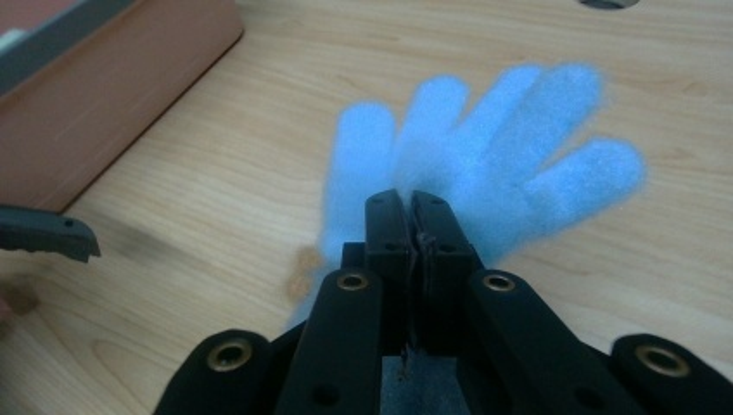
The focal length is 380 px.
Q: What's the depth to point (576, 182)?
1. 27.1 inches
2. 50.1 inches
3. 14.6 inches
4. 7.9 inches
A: 4.
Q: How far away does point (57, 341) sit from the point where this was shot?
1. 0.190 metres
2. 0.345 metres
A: 1.
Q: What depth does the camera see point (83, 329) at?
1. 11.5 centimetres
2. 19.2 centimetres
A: 2.
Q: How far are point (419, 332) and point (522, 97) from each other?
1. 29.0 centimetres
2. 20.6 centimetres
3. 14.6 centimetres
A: 2.
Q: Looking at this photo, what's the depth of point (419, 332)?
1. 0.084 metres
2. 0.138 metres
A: 1.
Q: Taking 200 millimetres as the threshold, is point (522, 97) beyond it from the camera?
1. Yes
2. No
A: 1.
